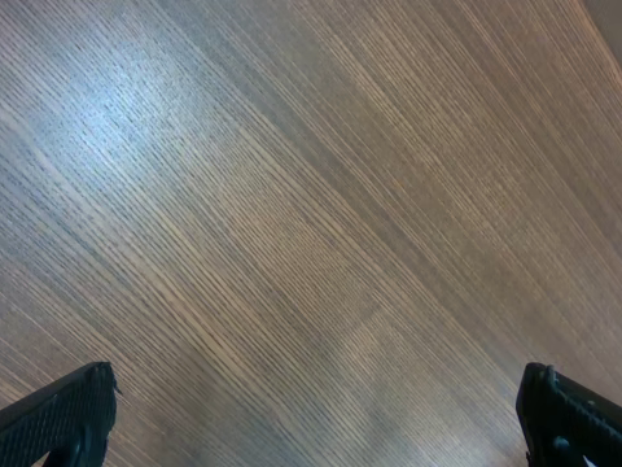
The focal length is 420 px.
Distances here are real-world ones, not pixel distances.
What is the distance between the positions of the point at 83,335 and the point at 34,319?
0.026 metres

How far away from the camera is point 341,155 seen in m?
0.275

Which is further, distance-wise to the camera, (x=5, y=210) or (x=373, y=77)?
(x=373, y=77)

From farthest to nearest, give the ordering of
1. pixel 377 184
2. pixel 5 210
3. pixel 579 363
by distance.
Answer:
1. pixel 579 363
2. pixel 377 184
3. pixel 5 210

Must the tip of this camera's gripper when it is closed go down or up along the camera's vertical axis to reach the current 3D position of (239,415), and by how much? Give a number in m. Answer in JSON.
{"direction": "down", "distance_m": 0.077}

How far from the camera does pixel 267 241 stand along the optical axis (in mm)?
262

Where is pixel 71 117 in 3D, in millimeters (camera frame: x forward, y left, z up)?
(234, 132, 64)

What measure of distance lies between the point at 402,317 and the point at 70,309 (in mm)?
202

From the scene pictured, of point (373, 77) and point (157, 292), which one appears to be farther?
point (373, 77)

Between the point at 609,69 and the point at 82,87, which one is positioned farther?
the point at 609,69

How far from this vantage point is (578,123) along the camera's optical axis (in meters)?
0.326

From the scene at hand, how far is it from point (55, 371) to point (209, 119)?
16.5 cm

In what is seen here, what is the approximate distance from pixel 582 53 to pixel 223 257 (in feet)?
1.050

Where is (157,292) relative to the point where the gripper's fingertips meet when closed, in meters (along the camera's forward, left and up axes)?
(0.150, 0.090, 0.000)

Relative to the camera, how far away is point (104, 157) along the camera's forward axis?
0.238m

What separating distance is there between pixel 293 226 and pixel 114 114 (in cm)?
12.1

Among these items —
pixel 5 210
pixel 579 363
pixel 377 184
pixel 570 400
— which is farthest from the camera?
pixel 579 363

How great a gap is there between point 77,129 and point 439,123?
9.02 inches

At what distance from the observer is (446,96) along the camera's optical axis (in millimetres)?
296

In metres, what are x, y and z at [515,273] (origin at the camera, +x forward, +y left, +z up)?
(0.309, -0.152, -0.029)

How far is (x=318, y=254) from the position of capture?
0.270 m

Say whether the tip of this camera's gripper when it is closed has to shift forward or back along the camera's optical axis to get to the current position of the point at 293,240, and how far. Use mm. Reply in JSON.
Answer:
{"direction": "forward", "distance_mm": 171}

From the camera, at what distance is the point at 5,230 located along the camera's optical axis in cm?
22.5

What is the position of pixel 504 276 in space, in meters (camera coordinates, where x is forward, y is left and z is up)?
(0.307, -0.143, -0.032)

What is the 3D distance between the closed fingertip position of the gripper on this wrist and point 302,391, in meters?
0.184

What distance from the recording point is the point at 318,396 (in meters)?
0.269

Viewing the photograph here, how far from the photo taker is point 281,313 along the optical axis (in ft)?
0.865
